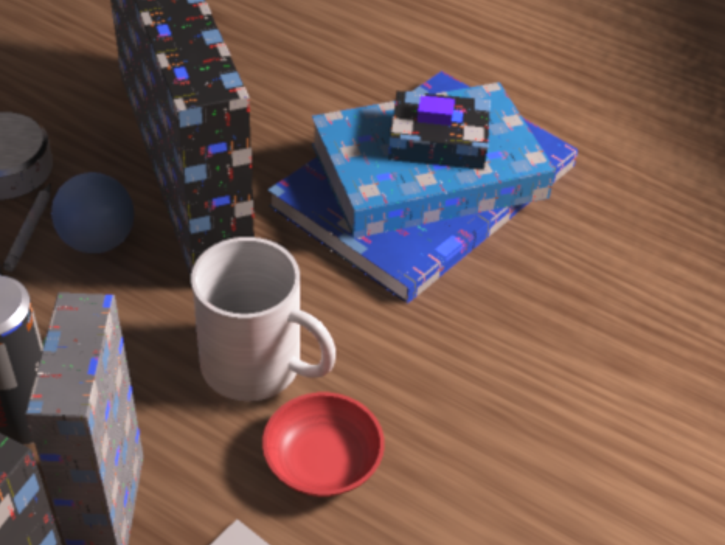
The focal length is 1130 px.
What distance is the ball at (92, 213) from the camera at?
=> 35.6 in
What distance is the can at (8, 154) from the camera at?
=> 38.5 in
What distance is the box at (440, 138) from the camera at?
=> 37.3 in
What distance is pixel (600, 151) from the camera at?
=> 42.1 in
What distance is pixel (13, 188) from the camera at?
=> 38.5 in
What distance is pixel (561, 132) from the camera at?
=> 42.7 in
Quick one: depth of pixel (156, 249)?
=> 37.7 in
